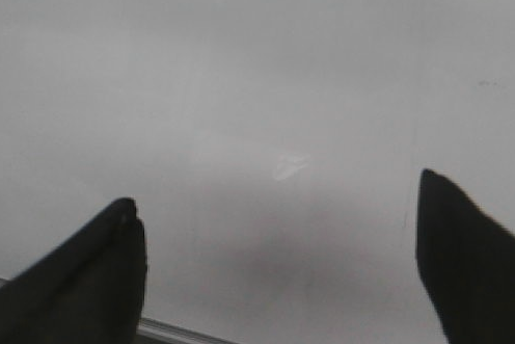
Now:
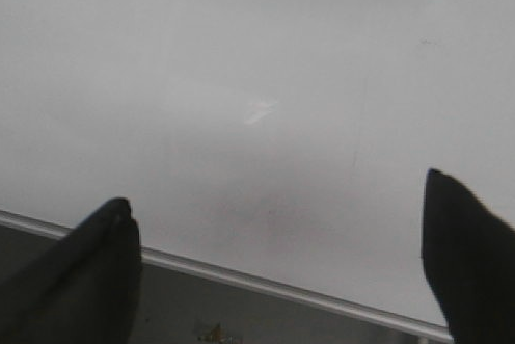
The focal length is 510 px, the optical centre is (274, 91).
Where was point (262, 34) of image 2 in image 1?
[293, 78]
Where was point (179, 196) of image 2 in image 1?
[202, 264]
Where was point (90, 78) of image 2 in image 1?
[107, 131]
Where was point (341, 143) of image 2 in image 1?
[385, 202]
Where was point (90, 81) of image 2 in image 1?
[107, 135]
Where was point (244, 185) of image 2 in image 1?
[275, 250]
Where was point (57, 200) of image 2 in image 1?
hidden
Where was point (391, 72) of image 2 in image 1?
[443, 117]
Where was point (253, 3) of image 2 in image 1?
[284, 44]
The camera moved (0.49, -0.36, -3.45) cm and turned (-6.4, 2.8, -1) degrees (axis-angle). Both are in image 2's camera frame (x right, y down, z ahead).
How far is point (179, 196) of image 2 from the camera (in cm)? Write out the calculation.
Same point in image 1: (202, 264)
Lens distortion: small
Corrected for the turn = (202, 264) rotated by (6.4, -2.8, 1) degrees = (177, 202)
Parallax in y = 202 - 196 = 6 px, too small to triangulate
Depth ≈ 40.4 cm
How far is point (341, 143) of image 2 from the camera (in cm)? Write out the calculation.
Same point in image 1: (385, 202)
Lens distortion: small
Corrected for the turn = (385, 202) rotated by (6.4, -2.8, 1) degrees = (356, 144)
Parallax in x = 356 - 341 = 15 px
Pixels from centre = 356 - 274 = 82 px
Depth = (focal length × move right - pixels from centre × move ahead) / parallax = (510 × 0.49 - 82 × (-3.45)) / 15 = (249.9 - (-282.9)) / 15 = 532.8 / 15 = 35.5 cm
